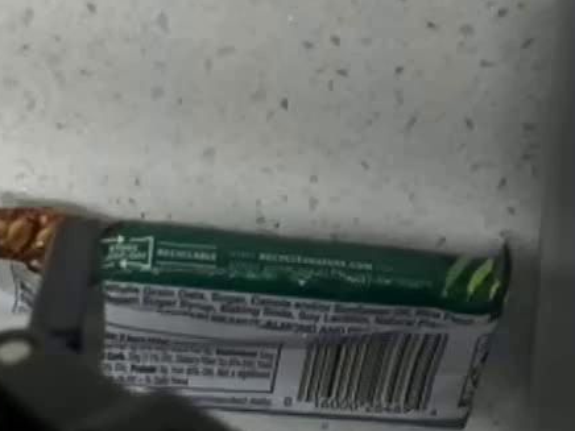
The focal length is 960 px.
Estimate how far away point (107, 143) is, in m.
0.23
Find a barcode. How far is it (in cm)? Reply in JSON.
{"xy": [367, 369], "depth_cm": 22.7}
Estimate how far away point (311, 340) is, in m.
0.22
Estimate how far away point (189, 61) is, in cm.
21.8
